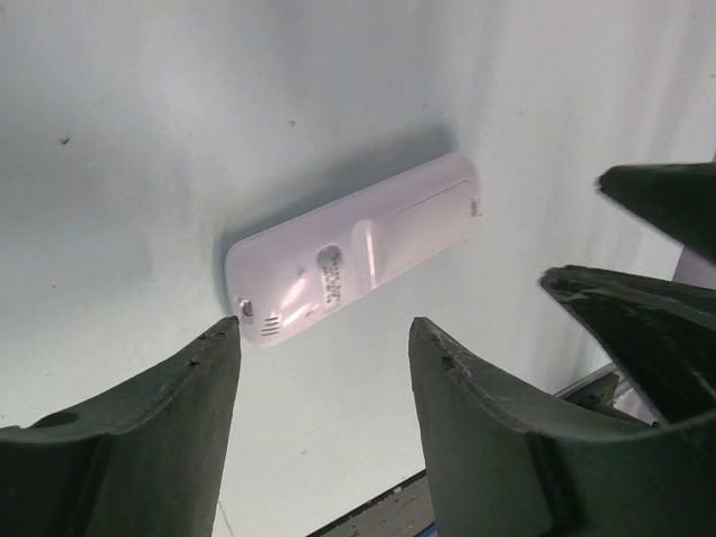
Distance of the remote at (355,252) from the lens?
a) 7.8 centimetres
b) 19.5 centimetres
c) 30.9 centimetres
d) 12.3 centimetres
b
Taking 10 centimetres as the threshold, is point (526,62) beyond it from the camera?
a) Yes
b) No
a
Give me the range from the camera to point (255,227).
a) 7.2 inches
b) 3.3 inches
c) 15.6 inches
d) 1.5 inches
a
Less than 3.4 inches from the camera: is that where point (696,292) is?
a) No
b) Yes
a
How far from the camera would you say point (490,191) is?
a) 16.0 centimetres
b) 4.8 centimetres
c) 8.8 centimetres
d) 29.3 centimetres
d
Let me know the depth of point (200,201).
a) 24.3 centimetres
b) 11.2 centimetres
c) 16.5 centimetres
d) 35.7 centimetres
c
